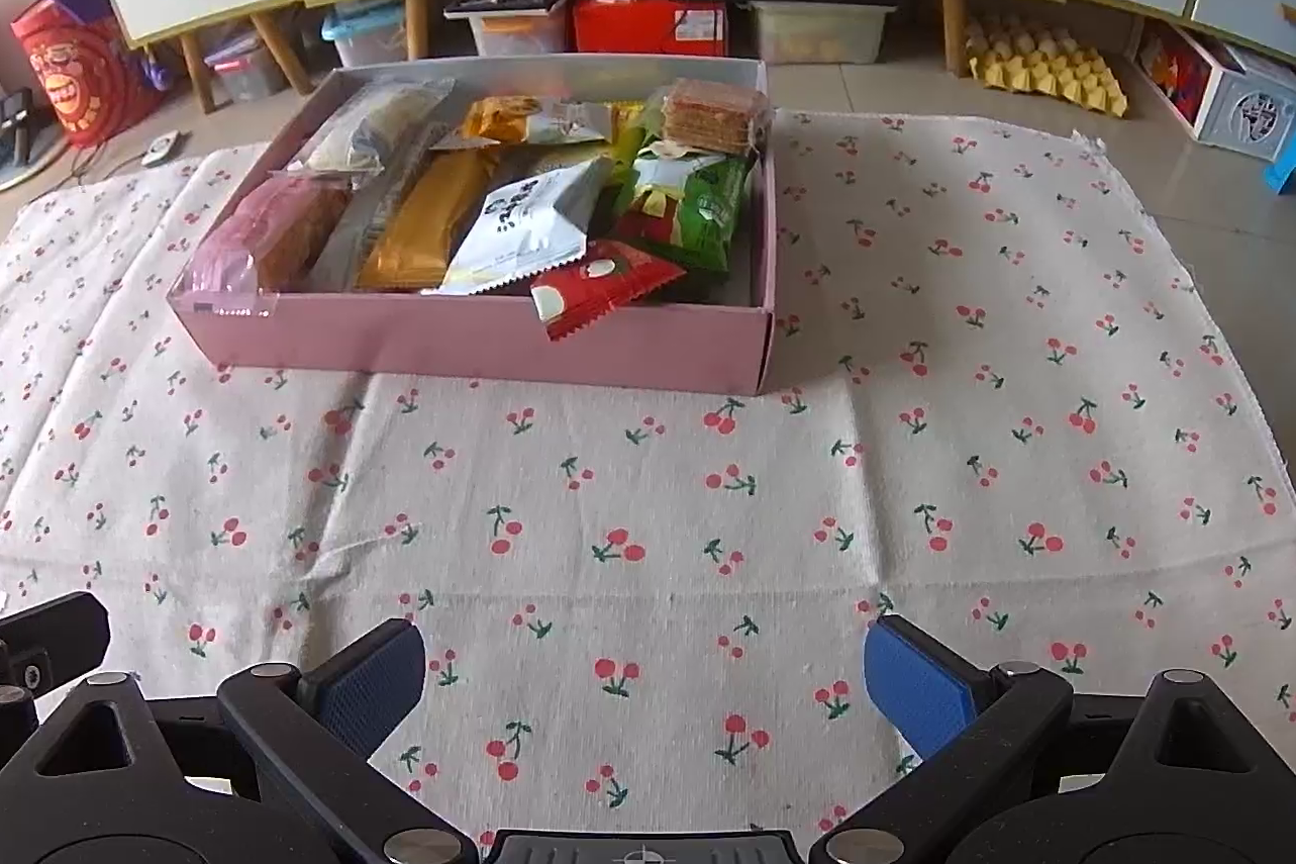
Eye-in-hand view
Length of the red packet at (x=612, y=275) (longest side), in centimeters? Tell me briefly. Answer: Tip to tip, the red packet at (x=612, y=275) measures about 4.3cm.
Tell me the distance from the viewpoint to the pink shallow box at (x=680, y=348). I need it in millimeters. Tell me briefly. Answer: The z-distance from the camera to the pink shallow box at (x=680, y=348) is 269mm.
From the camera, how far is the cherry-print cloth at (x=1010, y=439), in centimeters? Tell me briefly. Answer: The camera sees the cherry-print cloth at (x=1010, y=439) at a depth of 26.9cm.
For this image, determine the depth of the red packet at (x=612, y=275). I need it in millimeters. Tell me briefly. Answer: In camera coordinates, the red packet at (x=612, y=275) has a depth of 253mm.
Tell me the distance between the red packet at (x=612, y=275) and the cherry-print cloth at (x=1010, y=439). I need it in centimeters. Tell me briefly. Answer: The distance from the red packet at (x=612, y=275) to the cherry-print cloth at (x=1010, y=439) is 16.3cm.
